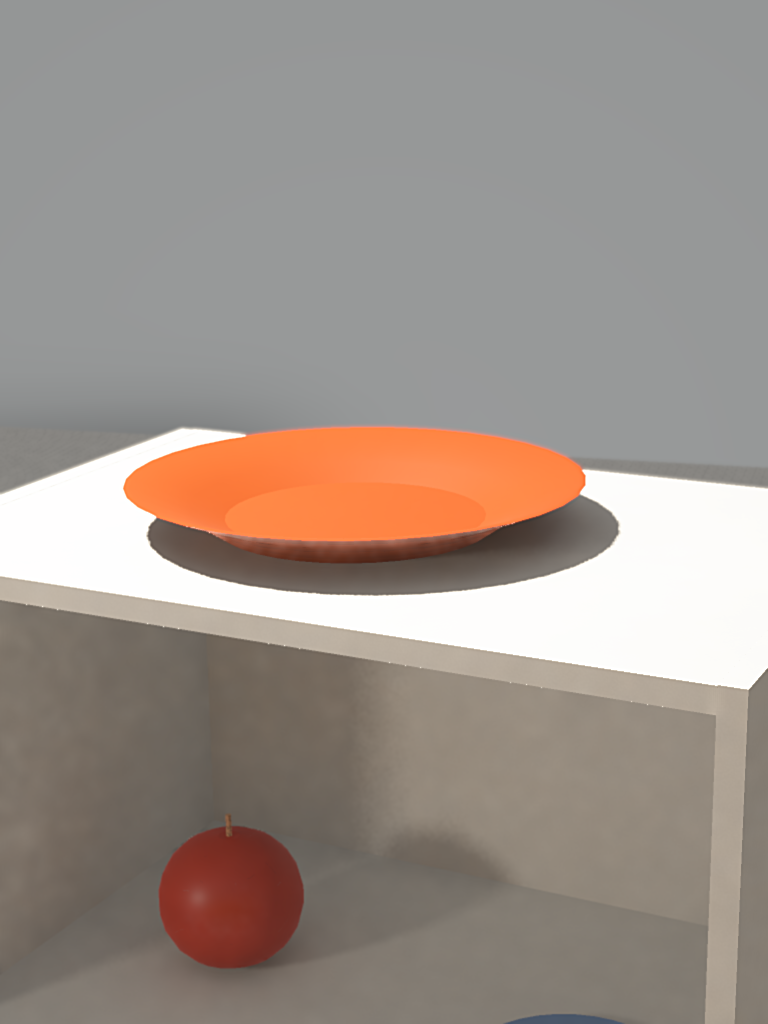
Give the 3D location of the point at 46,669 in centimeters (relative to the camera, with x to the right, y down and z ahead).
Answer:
(-15.5, 7.2, 82.9)

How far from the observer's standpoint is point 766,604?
640mm

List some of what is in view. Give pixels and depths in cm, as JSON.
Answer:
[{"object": "plate", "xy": [354, 490], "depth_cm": 78.8}]

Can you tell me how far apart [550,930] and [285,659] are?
0.636 feet

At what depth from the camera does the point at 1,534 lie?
29.23 inches

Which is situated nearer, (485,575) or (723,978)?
(723,978)

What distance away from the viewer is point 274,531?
2.382 ft

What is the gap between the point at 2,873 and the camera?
32.13 inches

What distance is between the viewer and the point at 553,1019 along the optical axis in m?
0.772

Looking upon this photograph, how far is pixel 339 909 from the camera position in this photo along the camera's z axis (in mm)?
879

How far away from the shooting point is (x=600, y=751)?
86.1 centimetres

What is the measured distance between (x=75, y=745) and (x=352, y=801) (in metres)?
0.157

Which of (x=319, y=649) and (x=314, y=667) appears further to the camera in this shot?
(x=314, y=667)

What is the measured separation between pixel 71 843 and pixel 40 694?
83 mm

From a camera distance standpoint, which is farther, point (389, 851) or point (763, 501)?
point (389, 851)

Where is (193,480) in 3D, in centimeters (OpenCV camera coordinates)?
(-8.2, -1.3, 77.3)

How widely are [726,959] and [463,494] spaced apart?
0.845ft

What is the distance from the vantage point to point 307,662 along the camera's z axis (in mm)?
926
